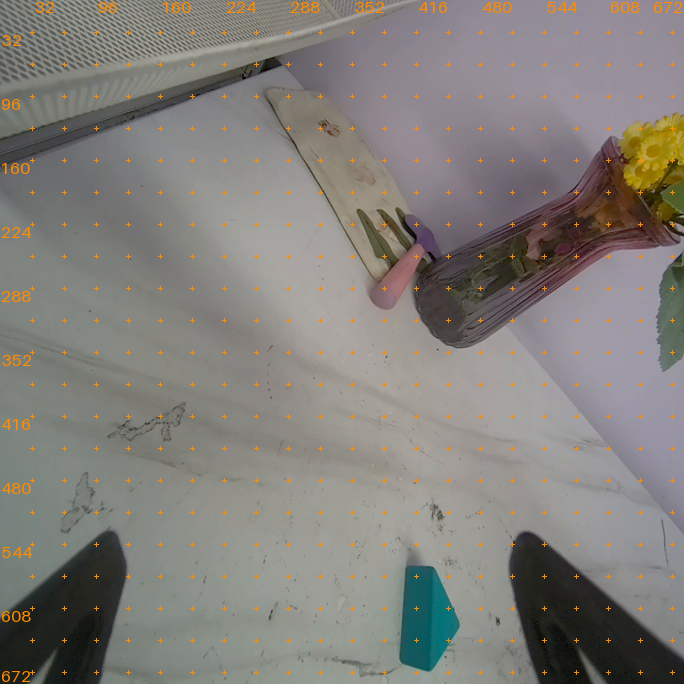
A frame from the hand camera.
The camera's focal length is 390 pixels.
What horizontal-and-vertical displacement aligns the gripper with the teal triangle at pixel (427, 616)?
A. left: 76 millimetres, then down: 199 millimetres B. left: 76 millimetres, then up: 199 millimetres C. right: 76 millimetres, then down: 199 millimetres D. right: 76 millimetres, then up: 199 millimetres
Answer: C.
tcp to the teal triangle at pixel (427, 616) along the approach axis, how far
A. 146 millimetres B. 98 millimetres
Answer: B.
